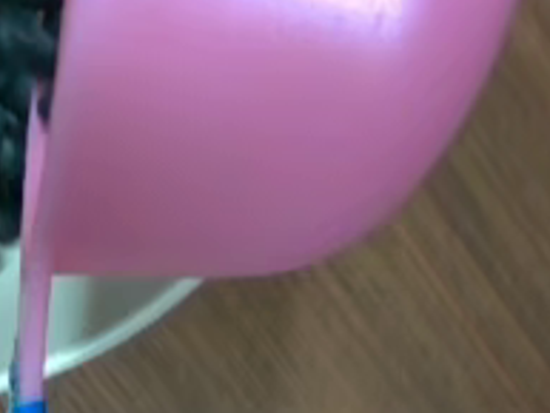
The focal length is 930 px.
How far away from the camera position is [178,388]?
0.27 meters

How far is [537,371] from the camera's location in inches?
12.62

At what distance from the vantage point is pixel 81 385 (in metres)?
0.26

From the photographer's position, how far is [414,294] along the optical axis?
0.30 metres

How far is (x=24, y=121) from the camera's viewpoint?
0.19 metres

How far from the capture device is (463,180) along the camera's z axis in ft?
1.02

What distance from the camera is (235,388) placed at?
0.28 meters

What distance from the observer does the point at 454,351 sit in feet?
1.01

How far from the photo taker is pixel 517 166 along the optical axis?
318 millimetres
